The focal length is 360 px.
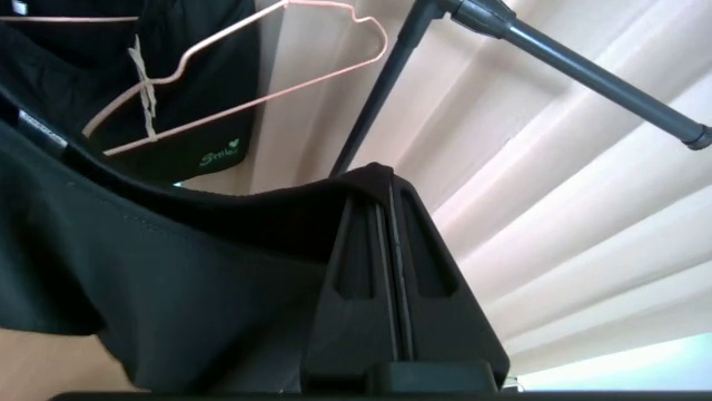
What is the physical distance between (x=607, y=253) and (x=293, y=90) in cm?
72.6

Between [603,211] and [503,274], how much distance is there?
0.312 meters

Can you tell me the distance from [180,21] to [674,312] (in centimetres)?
117.5

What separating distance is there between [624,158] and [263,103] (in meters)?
0.657

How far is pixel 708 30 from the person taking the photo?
16.78 inches

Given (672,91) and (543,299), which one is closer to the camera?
(672,91)

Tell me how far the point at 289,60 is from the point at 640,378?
3.686 feet

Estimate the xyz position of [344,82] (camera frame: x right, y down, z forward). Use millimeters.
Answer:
(-14, -208, 637)

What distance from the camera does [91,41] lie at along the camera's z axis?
46.2 centimetres

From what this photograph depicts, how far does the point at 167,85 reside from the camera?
0.593m

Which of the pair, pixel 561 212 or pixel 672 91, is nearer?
pixel 672 91

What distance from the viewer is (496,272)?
0.921m

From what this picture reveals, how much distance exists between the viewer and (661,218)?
25.30 inches

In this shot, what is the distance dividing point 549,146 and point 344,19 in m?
0.399

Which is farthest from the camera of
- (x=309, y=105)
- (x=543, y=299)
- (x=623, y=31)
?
(x=543, y=299)

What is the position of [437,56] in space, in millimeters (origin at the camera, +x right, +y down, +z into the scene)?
(132, -222, 553)

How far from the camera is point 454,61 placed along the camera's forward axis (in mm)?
552

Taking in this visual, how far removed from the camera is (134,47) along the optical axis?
50.8 centimetres

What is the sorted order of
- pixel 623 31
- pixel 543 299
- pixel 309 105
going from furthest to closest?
pixel 543 299
pixel 309 105
pixel 623 31

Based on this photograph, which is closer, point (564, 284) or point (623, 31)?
point (623, 31)

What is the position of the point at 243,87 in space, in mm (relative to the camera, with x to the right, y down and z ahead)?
(-206, -212, 676)

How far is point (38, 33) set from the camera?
41.8cm

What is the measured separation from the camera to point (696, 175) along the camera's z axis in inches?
22.22
